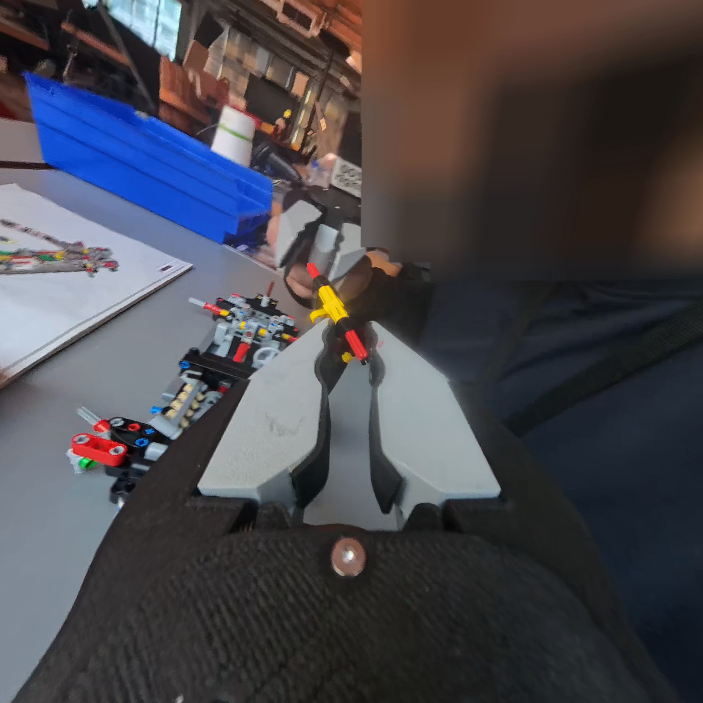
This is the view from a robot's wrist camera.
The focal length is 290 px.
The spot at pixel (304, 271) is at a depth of 0.314 m.
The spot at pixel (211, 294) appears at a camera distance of 0.350 m.
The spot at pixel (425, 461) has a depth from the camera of 0.070 m.
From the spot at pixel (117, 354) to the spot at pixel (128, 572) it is 0.222 m.
